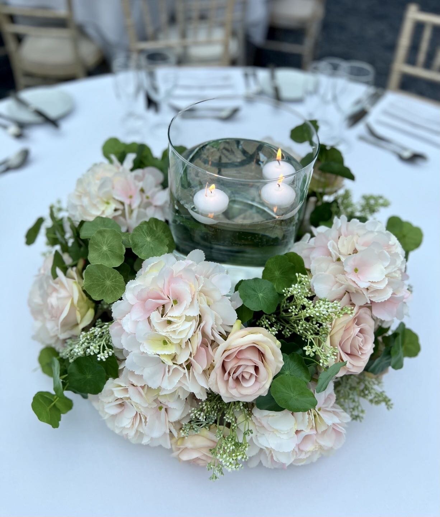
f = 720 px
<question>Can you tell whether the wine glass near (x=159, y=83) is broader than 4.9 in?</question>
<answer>No.</answer>
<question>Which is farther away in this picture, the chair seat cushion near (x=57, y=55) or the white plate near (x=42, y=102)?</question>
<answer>The chair seat cushion.</answer>
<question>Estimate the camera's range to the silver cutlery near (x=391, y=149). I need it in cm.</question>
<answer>Approximately 167.2 cm.</answer>
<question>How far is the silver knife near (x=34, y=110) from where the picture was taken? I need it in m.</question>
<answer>Approximately 1.648 m.</answer>
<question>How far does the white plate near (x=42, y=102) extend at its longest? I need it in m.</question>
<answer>Approximately 0.162 m.</answer>
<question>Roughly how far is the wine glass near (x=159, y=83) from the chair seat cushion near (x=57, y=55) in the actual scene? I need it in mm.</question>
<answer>Approximately 1152 mm.</answer>
